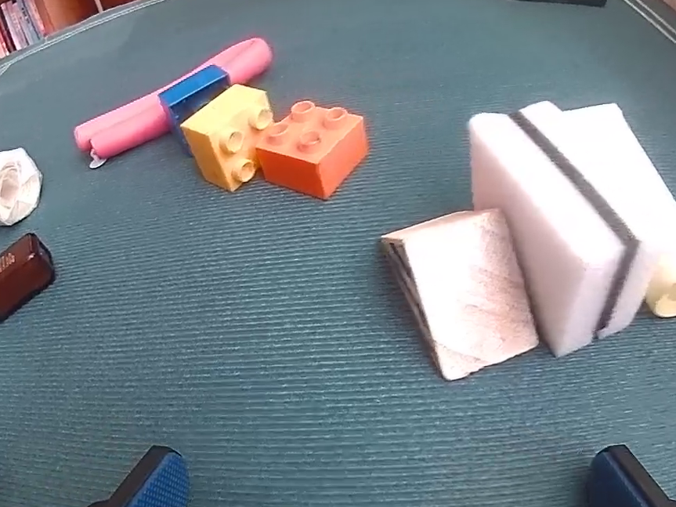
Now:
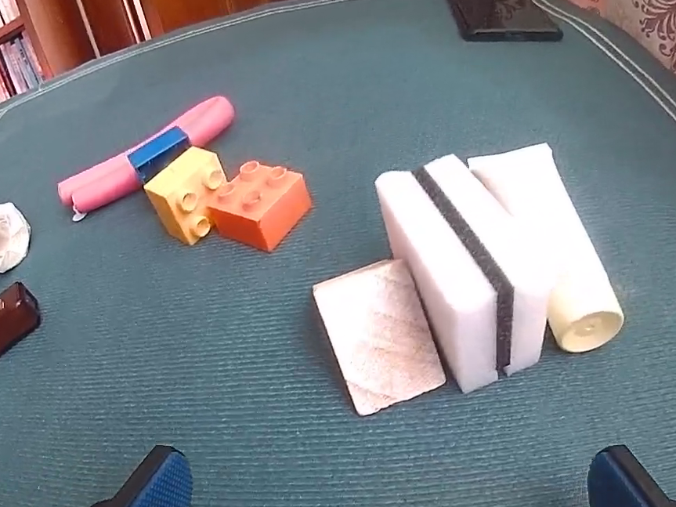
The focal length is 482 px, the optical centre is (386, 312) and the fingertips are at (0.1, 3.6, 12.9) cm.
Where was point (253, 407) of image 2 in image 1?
[319, 371]
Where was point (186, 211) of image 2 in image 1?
[231, 152]
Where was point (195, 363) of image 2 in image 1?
[245, 322]
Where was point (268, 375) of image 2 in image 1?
[334, 335]
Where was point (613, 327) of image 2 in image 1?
out of view
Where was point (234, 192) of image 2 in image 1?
[287, 133]
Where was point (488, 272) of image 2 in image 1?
[612, 224]
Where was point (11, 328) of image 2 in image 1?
[21, 285]
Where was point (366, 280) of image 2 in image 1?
[464, 229]
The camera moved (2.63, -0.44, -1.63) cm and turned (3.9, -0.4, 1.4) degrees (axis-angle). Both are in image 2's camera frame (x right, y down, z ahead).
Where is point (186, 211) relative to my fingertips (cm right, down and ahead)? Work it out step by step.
Match in image 1: (231, 152)
Lens distortion: too large to triangulate
Depth ≈ 19.1 cm
Right of the camera ≈ -8.5 cm
Down from the camera ≈ -4.3 cm
From the fingertips = (right, down, depth) − fingertips = (-8.5, -4.3, 19.1) − (0.1, 3.6, 12.9) = (-8.6, -7.9, 6.2) cm
Between the fingers? no
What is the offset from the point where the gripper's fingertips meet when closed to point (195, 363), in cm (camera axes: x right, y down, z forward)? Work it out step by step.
Match in image 1: (245, 322)
Lens distortion: too large to triangulate
Depth ≈ 16.6 cm
Right of the camera ≈ -7.0 cm
Down from the camera ≈ 1.9 cm
From the fingertips = (right, down, depth) − fingertips = (-7.0, 1.9, 16.6) − (0.1, 3.6, 12.9) = (-7.1, -1.7, 3.7) cm
Between the fingers? no
